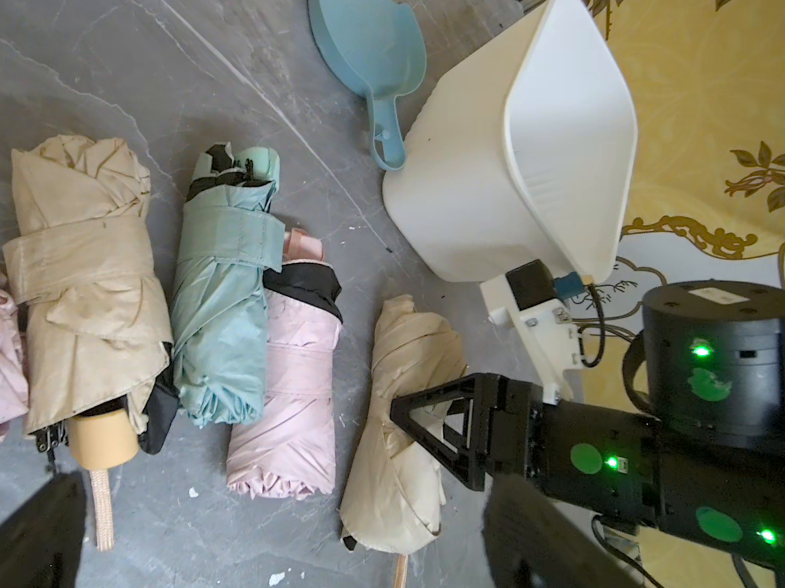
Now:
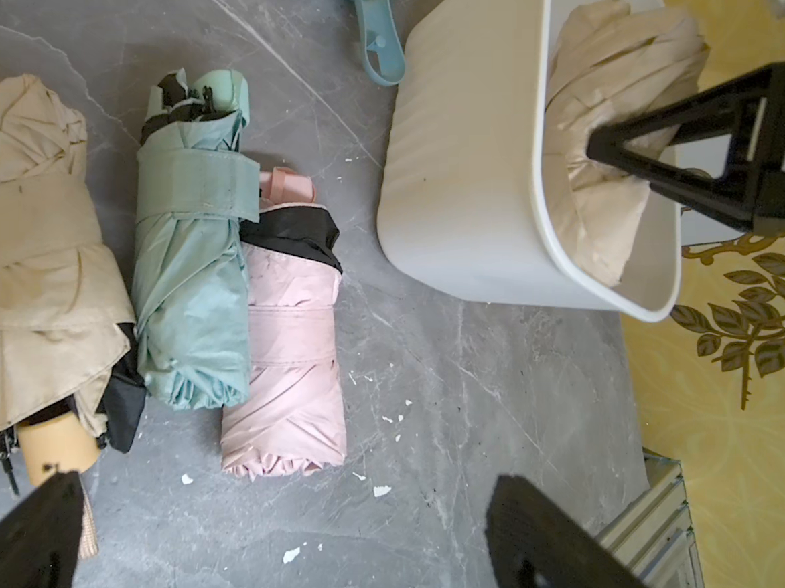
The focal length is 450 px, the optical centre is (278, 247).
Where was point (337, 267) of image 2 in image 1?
[339, 318]
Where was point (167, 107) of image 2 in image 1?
[215, 171]
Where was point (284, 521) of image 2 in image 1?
[273, 545]
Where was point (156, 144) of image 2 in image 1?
[204, 200]
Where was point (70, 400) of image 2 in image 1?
[123, 399]
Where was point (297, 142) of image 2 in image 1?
[310, 208]
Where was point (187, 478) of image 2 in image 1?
[193, 492]
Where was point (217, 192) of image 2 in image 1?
[251, 244]
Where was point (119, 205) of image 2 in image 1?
[163, 246]
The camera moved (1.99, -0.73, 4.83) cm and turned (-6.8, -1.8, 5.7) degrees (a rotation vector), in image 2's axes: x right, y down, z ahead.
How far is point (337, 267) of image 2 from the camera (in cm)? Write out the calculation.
Match in image 1: (339, 318)
Lens distortion: small
Corrected for the turn = (339, 318) rotated by (6.8, 1.8, -5.7) degrees = (357, 257)
Disparity in x = 357 - 337 = 20 px
Pixels from centre = 357 - 278 = 79 px
Depth = (focal length * move right - pixels from centre * move ahead) / disparity = (450 * 1.99 - 79 * 4.83) / 20 = (895.5 - 381.57) / 20 = 513.93 / 20 = 25.7 cm
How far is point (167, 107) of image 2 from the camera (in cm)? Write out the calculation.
Match in image 1: (215, 171)
Lens distortion: small, but non-square pixels can throw off triangulation
Depth by eye: about 23.0 cm
